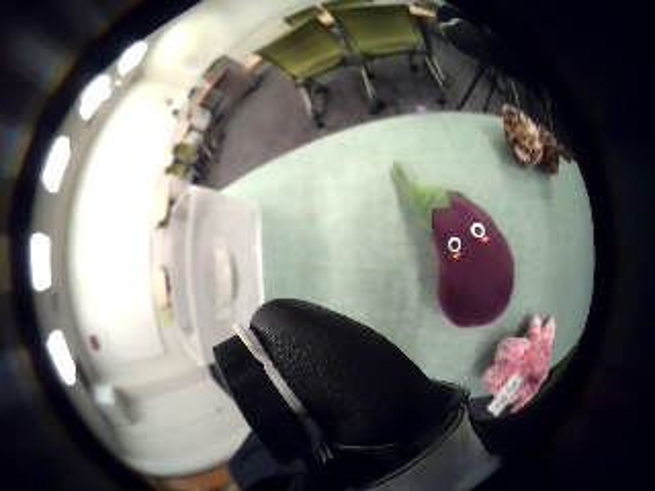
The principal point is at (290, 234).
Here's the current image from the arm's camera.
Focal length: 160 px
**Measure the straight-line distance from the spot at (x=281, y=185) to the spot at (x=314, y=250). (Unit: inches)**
6.2 in

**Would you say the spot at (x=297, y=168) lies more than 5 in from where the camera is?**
Yep

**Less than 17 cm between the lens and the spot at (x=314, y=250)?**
Nope

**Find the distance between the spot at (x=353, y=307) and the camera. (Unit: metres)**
0.232 m

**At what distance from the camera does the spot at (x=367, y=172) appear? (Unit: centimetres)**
23.0 cm

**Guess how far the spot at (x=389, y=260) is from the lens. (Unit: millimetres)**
205 mm

